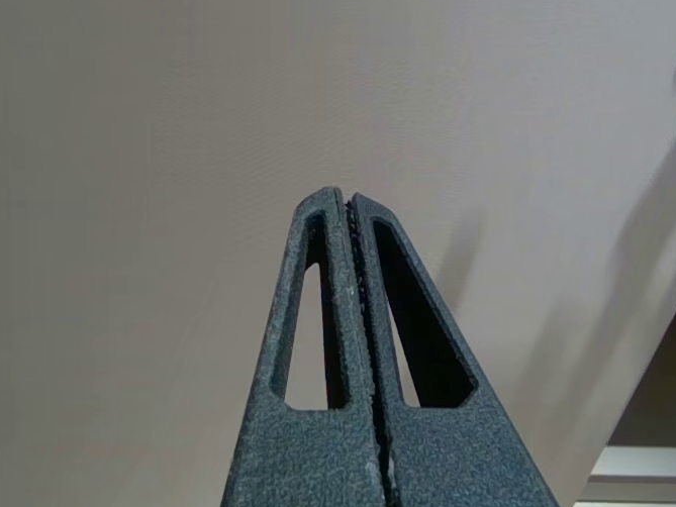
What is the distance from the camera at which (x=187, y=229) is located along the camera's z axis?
1.744ft

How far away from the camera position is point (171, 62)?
449mm

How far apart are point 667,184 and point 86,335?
0.518 m

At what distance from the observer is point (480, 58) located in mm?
473

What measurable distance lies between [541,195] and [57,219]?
0.394m

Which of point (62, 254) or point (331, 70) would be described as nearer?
point (331, 70)

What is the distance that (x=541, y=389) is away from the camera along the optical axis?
0.693 meters

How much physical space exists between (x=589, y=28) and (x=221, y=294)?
355 millimetres

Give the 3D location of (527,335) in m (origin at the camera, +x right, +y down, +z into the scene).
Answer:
(0.179, 0.078, 0.645)

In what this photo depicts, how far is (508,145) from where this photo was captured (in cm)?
51.9

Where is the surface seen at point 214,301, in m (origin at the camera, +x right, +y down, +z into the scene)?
(-0.110, 0.043, 0.578)

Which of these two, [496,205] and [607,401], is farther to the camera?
[607,401]

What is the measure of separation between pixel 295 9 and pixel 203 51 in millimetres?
69

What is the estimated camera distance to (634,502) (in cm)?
100.0

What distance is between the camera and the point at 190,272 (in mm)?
557

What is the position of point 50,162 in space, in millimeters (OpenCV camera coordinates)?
(-220, -70, 483)

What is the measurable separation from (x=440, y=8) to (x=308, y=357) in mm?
308

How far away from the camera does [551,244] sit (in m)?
0.582

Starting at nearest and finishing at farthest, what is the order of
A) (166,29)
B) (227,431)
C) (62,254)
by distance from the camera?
(166,29) < (62,254) < (227,431)

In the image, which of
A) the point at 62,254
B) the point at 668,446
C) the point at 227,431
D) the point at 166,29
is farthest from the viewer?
the point at 668,446

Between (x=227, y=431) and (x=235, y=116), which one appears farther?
(x=227, y=431)

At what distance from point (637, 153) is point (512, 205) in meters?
0.103

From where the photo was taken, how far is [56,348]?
0.592 m
